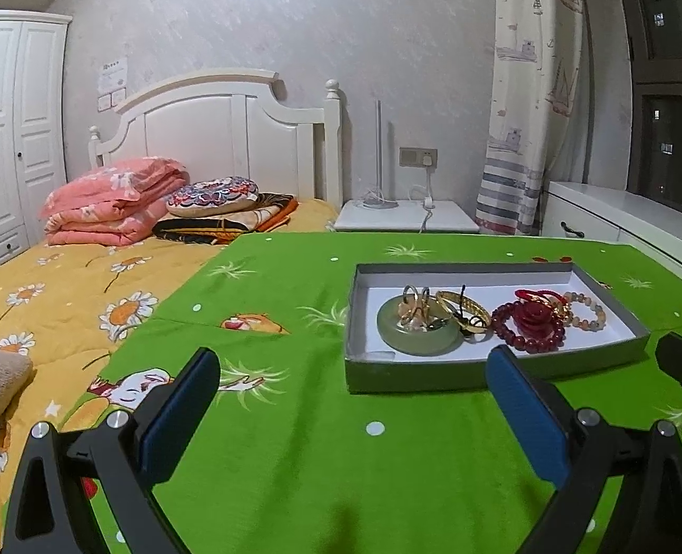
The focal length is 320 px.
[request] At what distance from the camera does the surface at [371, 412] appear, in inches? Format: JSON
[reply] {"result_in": 8.6}
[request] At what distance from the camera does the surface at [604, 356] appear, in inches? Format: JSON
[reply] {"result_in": 8.2}
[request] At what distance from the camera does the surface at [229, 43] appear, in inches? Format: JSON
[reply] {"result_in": 48.2}
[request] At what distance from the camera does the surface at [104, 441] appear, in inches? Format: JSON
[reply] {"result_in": 2.2}
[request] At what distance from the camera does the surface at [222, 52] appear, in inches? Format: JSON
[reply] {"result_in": 49.0}
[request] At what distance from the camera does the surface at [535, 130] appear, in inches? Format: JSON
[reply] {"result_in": 31.8}
